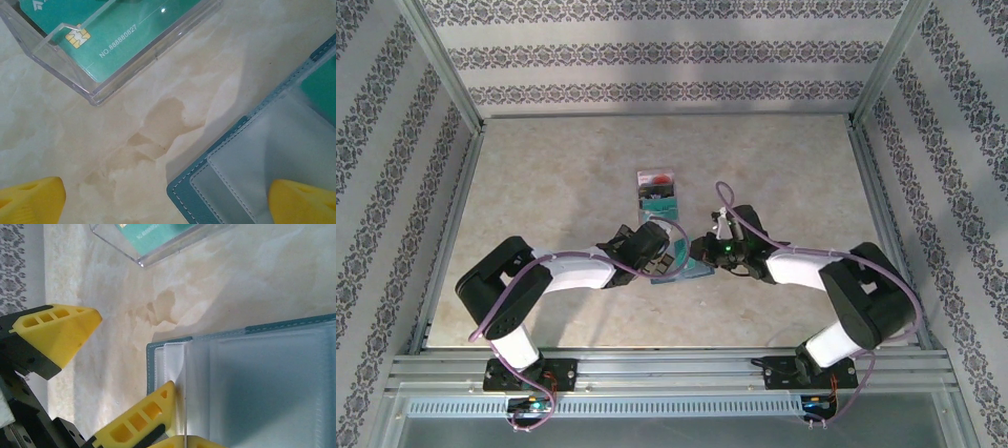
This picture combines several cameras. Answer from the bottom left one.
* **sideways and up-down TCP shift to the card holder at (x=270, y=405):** right: 4.0 centimetres and up: 0.8 centimetres
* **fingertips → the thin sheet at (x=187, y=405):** 5.9 centimetres
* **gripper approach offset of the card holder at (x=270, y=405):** 1.7 centimetres
